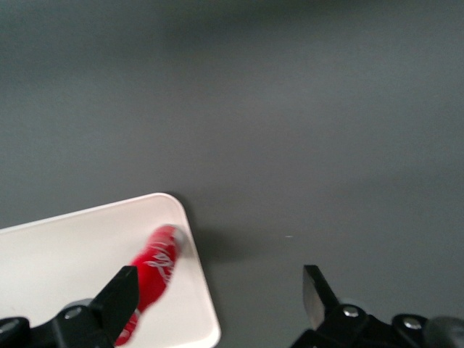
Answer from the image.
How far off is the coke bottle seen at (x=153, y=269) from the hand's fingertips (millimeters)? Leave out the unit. 162
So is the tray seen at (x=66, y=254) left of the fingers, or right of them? left
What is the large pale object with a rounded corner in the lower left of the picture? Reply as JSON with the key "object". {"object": "tray"}
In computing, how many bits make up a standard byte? A standard byte is made up of eight bits.
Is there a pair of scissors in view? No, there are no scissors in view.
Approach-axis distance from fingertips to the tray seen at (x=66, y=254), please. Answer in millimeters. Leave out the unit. 245
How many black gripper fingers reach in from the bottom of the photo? Two fingers
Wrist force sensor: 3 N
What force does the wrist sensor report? 3 N
